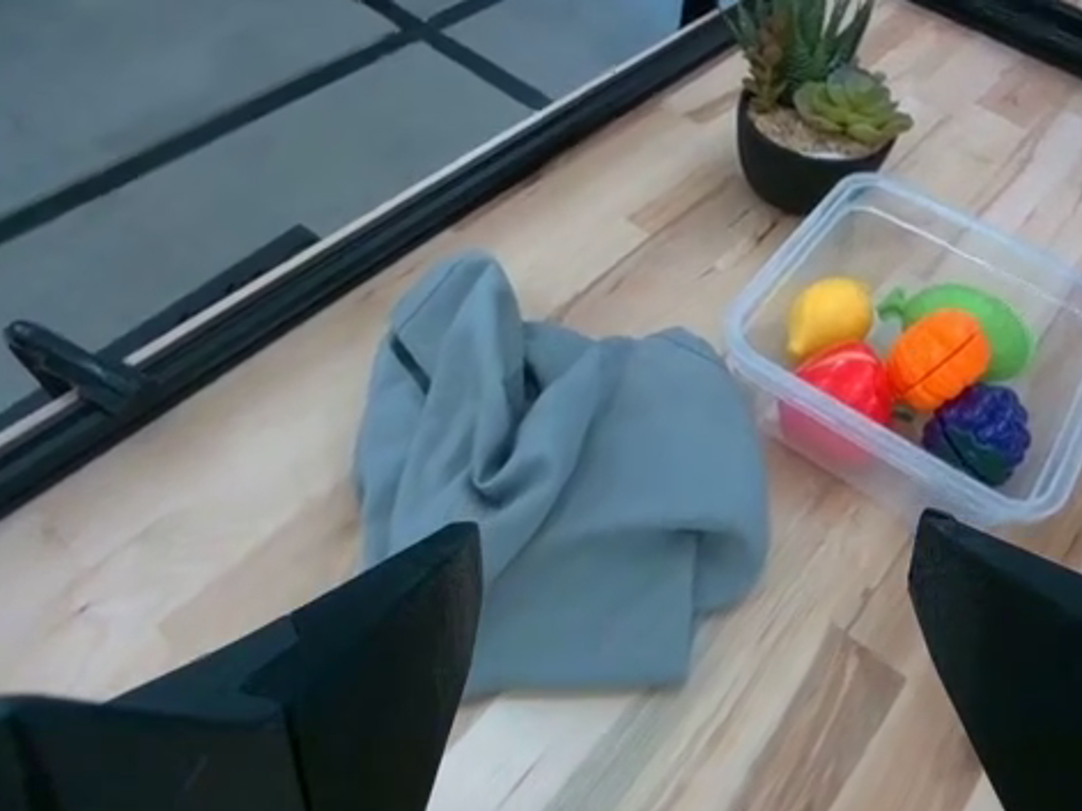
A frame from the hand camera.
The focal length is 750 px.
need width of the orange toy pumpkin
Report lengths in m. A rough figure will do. 0.05 m
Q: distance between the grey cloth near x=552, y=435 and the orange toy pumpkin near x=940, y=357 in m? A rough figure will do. 0.20 m
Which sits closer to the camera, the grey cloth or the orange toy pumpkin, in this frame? The grey cloth
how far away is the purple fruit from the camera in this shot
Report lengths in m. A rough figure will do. 0.35 m
